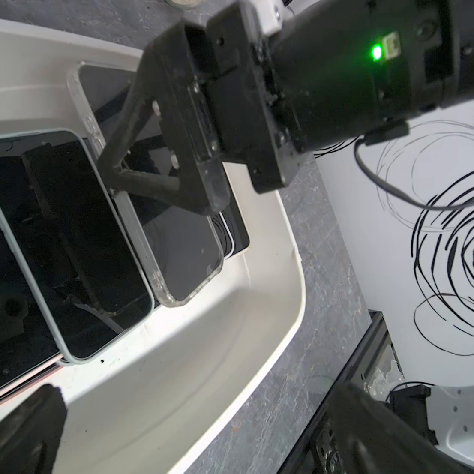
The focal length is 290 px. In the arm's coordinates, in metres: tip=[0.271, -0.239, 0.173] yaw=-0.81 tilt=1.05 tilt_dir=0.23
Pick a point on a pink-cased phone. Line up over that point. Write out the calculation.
Pink-cased phone: at (46, 367)
Where the gripper would land: (51, 373)
Offset right in the image ≈ -0.011 m
Offset up in the image ≈ 0.004 m
Image right, in the arm's axes = (cos(yaw), sin(yaw)) = (cos(-0.81), sin(-0.81)) = (0.689, -0.724)
Image up, in the arm's axes = (-sin(yaw), cos(yaw)) = (0.724, 0.689)
Move = offset right * image right + offset up * image up = -0.011 * (0.689, -0.724) + 0.004 * (0.724, 0.689) = (-0.005, 0.011) m
Goal = tip + move = (0.271, -0.239) + (-0.005, 0.011) = (0.266, -0.228) m
Distance to move = sqrt((-0.005)^2 + 0.011^2) = 0.012 m
Lined up to begin with (within 0.02 m)? 0.012 < 0.02, so yes
